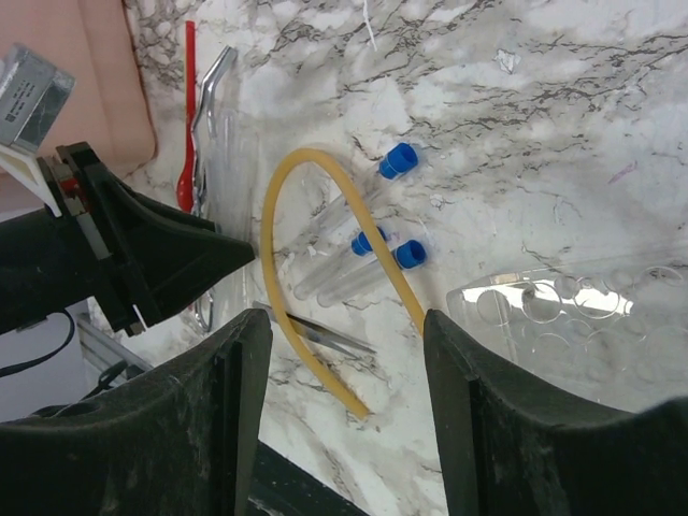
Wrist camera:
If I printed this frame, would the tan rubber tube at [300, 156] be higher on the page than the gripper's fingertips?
Yes.

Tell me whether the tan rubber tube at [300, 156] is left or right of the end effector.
It's left for the tan rubber tube at [300, 156].

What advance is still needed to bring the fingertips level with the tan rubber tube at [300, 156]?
144mm or so.

